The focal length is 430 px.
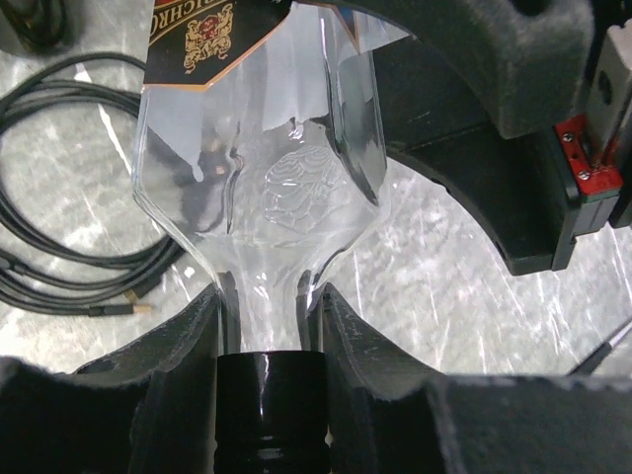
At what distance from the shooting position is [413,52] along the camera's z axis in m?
0.167

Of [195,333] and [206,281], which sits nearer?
[195,333]

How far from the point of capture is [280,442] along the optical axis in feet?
0.322

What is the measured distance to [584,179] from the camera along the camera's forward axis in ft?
0.316

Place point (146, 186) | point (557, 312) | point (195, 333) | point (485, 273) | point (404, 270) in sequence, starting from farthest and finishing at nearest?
point (557, 312)
point (485, 273)
point (404, 270)
point (146, 186)
point (195, 333)

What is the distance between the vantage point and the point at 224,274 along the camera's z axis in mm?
115

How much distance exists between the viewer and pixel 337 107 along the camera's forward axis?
0.114 metres

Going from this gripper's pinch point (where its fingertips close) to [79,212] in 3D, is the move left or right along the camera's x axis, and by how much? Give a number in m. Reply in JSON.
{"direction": "left", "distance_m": 0.150}

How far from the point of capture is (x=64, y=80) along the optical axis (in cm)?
28.6

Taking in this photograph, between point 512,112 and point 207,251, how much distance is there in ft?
0.262

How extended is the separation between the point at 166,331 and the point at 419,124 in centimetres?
11.3

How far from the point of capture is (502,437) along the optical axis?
3.2cm

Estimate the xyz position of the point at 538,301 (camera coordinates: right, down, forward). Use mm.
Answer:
(229, 67, 449)

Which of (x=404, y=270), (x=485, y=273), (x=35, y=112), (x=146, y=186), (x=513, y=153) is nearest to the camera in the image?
(x=146, y=186)

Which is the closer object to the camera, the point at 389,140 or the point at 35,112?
the point at 389,140

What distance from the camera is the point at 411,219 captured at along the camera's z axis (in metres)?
0.401

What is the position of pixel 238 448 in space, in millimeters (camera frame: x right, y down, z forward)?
(-18, 50, 98)

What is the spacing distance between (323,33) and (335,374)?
3.40 inches

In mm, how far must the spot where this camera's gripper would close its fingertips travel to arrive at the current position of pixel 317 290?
32

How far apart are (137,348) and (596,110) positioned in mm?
102

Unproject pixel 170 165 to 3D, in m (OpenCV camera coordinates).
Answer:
(-0.039, -0.019, 0.111)

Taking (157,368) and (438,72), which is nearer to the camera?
(157,368)

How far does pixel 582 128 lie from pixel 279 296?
8.1 cm

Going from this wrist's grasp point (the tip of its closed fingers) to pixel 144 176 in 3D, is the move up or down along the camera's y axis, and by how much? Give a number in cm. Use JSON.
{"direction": "up", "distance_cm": 3.5}

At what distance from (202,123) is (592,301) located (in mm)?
511

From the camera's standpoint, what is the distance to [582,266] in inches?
19.18

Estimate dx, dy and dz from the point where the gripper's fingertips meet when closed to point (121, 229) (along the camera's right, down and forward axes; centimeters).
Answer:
(-12.4, -2.4, 14.7)
